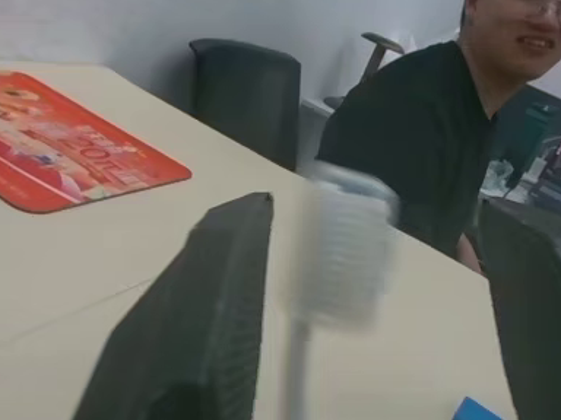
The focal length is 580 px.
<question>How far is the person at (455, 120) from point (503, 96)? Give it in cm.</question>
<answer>Roughly 9.8 centimetres</answer>
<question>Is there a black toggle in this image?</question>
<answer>Nope</answer>
